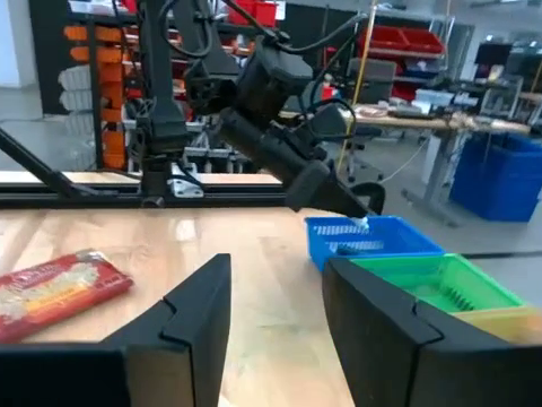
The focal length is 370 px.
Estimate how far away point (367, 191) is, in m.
0.717
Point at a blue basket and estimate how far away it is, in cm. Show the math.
Location: (392, 239)
Edge pixels: (308, 245), (415, 230)
Size in pixels = √((415 - 308)² + (245 - 230)²) = 108 px
Real size ≈ 15.0 cm
Distance = focal length · real size / size in pixels = 370 · 15.0 / 108 = 51.4 cm
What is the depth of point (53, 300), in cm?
37.6
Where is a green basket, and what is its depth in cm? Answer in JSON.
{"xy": [443, 278], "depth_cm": 45.5}
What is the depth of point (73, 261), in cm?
44.1
